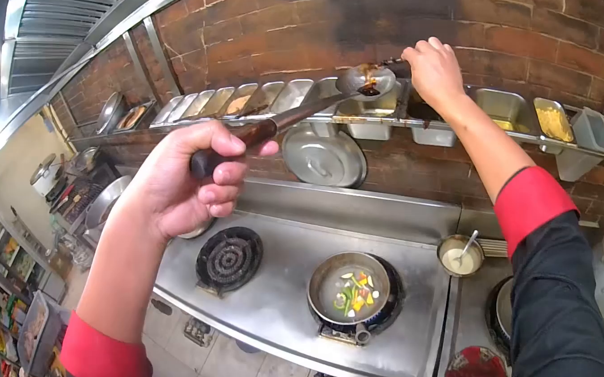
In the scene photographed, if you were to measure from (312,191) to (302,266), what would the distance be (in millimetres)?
308

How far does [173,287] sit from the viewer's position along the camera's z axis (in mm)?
1122

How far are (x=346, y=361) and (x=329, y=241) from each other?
0.513 metres

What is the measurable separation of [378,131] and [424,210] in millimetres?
430

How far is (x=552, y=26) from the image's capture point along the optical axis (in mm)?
379

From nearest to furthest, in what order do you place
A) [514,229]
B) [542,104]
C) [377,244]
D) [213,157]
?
[213,157]
[514,229]
[542,104]
[377,244]

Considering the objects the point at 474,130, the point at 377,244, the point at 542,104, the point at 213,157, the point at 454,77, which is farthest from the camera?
the point at 377,244

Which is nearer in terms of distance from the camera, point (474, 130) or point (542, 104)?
point (474, 130)

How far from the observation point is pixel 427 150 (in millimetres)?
832

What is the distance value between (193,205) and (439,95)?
370 millimetres

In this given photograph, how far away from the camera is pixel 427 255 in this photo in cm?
95.6

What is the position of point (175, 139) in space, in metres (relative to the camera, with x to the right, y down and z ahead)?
(-0.100, -0.039, 0.199)

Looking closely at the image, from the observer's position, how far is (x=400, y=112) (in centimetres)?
58.1

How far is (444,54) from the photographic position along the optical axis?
365mm

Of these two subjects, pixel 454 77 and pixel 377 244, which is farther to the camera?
pixel 377 244

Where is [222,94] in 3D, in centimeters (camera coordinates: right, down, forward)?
(-29.0, -32.9, 91.4)

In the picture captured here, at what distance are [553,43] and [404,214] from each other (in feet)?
2.572

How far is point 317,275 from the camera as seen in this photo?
3.121 feet

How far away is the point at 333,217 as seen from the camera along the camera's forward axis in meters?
1.160

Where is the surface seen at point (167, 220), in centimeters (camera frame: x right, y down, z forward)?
(-11.5, 2.5, 21.5)

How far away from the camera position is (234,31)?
79.7cm

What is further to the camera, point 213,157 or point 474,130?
point 474,130

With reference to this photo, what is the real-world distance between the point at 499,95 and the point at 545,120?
0.497 feet
